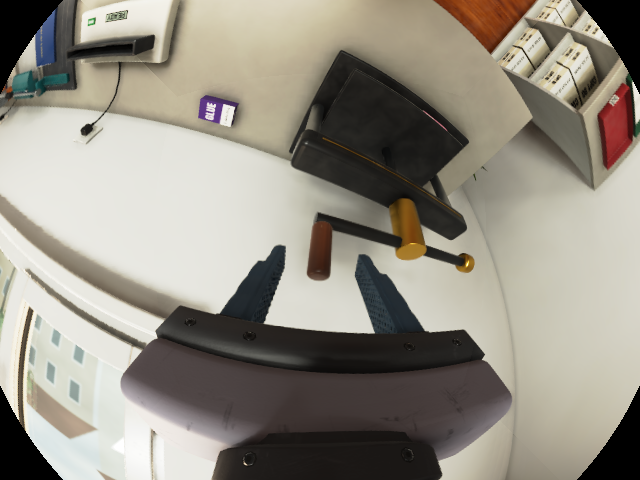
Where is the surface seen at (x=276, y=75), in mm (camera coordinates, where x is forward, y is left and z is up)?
(374, 99, 375)

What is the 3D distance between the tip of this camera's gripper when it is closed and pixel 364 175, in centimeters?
17.2

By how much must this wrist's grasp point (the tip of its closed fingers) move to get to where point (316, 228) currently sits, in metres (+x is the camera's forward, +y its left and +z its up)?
(0.040, 0.005, 0.034)

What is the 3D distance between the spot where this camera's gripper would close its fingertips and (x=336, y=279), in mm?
257

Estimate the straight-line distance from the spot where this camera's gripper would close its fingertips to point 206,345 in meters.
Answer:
0.156

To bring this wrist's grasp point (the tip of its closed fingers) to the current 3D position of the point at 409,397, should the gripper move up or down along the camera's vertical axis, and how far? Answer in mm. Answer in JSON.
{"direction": "down", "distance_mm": 24}

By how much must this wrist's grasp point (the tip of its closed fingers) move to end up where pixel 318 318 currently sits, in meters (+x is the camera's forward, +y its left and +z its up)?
(0.183, 0.004, -0.131)

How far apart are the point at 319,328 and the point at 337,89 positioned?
495 mm

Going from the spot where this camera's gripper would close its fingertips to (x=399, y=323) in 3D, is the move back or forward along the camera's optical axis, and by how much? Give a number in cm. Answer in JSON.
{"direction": "back", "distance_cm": 10.7}

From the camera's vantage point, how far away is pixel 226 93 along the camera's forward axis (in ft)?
1.327

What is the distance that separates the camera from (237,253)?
38.5 cm

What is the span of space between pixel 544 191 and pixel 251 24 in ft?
4.945

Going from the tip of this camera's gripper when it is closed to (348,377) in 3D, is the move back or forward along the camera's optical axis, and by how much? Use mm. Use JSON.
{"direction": "back", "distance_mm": 154}

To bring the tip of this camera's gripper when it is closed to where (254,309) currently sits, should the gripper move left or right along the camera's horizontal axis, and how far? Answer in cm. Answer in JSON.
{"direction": "left", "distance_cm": 3.4}

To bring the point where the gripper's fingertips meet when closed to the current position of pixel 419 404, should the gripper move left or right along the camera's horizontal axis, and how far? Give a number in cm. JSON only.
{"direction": "right", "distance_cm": 2.7}

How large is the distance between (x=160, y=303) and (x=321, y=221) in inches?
11.75

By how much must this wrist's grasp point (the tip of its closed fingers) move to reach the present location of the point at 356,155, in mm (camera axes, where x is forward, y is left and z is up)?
(99, -55, 151)

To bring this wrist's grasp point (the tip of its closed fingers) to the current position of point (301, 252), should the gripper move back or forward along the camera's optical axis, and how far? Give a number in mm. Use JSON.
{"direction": "forward", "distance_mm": 243}

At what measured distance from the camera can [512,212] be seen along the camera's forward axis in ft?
2.987

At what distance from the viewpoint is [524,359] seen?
585mm
